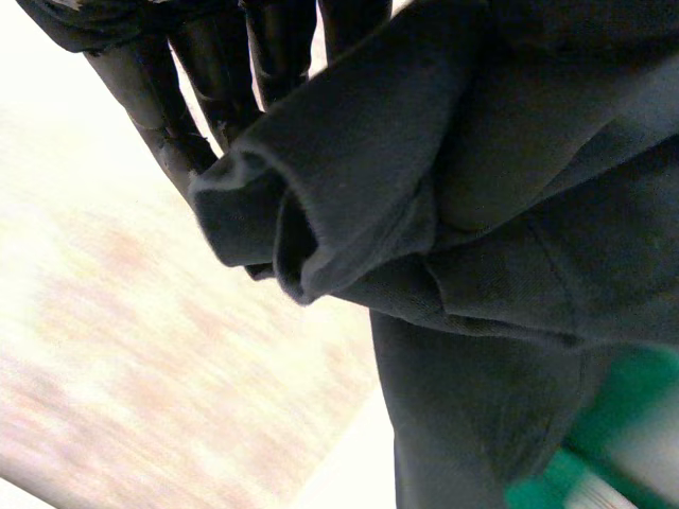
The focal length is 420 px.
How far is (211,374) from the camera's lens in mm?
585

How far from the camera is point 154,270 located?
560 millimetres

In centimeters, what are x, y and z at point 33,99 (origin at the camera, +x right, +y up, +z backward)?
(-38.7, 20.1, -52.0)

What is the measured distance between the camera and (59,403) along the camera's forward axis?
551 mm

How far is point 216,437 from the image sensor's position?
23.34 inches

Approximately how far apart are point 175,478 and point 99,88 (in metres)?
0.541

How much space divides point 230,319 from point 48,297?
9.25 inches

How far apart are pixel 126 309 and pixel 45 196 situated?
0.578 feet

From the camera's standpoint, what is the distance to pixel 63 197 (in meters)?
0.534

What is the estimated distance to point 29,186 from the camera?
52.7 centimetres

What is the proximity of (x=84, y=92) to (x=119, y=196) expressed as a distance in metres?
0.137

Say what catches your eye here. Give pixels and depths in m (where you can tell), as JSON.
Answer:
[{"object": "table", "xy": [127, 350], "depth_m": 0.563}, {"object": "garment", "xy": [509, 213]}, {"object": "teal-green cloth", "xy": [626, 423]}]

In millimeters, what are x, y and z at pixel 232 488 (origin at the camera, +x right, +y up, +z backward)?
(-157, -336, -603)

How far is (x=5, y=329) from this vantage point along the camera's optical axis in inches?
20.98

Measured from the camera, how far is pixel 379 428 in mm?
620
